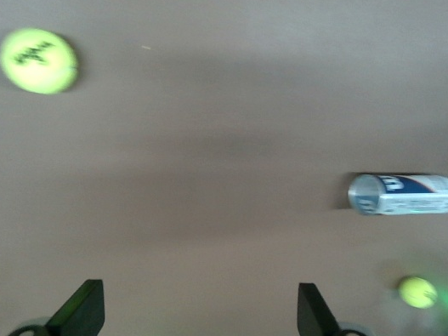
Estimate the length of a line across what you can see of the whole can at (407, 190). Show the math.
Real span: about 7.0 cm
Endpoints: (407, 175), (407, 213)
Span in the image = 213 - 175 = 38 px
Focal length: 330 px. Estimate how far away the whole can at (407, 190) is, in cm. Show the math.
Distance = focal length * real span / span in the image = 330 * 7.0 / 38 = 60.8 cm
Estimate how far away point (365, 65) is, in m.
0.534
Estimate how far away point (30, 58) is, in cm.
33.8
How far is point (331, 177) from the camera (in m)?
0.601
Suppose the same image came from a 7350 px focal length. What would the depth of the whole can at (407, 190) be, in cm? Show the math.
Distance = focal length * real span / span in the image = 7350 * 7.0 / 38 = 1353.9 cm
